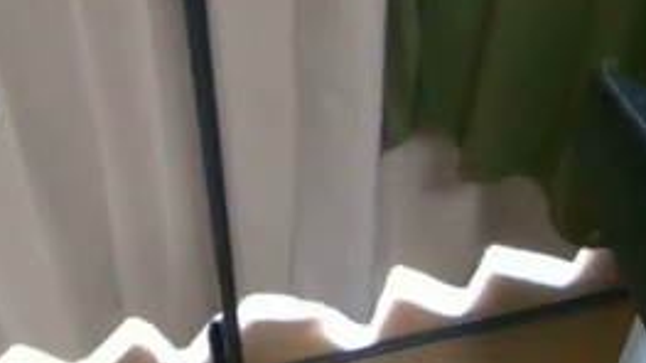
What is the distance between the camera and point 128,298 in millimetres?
1268

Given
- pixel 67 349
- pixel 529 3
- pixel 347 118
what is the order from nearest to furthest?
pixel 529 3
pixel 347 118
pixel 67 349

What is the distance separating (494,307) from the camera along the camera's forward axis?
4.555ft

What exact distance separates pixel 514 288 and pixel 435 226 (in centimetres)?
22.3

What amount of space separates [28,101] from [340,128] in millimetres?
380

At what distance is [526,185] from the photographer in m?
1.211

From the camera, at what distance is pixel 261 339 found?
134.3cm

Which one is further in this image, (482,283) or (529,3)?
(482,283)

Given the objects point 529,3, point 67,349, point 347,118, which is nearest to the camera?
point 529,3

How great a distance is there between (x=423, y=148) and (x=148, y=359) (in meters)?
0.562

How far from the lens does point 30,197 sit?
988 millimetres

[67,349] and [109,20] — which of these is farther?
[67,349]

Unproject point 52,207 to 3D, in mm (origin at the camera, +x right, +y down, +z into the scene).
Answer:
(-354, 33, 1029)

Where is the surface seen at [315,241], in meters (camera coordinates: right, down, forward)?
(-0.017, 0.086, 1.209)

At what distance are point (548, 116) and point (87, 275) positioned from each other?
66.4 centimetres

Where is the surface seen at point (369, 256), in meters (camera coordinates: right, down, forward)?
(0.060, 0.105, 1.191)

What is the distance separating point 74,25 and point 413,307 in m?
0.743

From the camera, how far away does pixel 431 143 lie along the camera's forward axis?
1.127m

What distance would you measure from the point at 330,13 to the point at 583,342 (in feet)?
2.401

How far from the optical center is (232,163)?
1.146 meters

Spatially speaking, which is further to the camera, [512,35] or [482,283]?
[482,283]

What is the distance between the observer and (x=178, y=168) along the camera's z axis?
1041 millimetres

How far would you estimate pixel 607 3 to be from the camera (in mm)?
783
